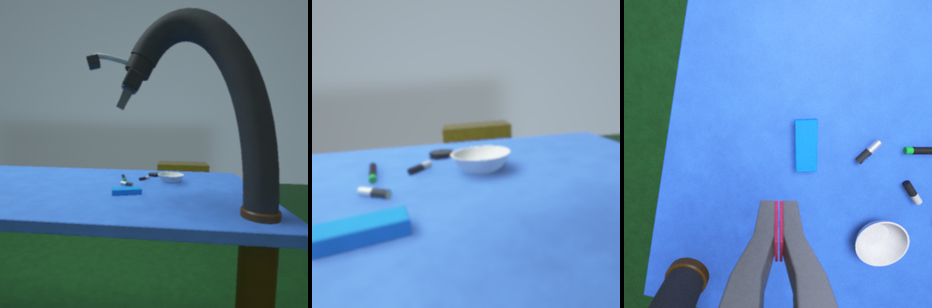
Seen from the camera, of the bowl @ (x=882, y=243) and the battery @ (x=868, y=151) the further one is the bowl.
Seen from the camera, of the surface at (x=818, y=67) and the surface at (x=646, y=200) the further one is the surface at (x=646, y=200).
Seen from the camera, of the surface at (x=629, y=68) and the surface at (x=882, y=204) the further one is the surface at (x=629, y=68).
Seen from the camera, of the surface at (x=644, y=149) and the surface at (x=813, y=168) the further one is the surface at (x=644, y=149).
